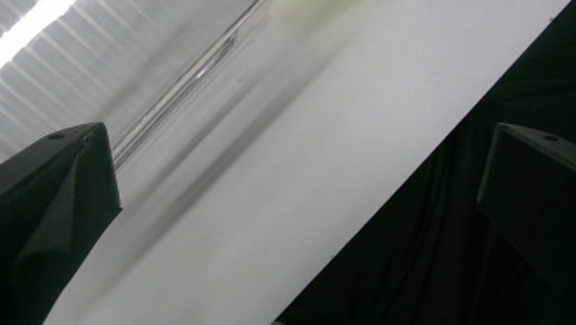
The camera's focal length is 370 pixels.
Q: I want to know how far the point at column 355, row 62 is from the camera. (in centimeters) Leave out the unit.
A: 21.2
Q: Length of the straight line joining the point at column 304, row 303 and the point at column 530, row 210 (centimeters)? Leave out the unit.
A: 22.4
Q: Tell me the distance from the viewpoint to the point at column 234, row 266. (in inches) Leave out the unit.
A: 8.5
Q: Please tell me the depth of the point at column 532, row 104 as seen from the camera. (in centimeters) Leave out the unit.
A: 29.5
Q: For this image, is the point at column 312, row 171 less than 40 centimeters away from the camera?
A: Yes.
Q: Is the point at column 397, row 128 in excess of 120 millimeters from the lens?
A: Yes.
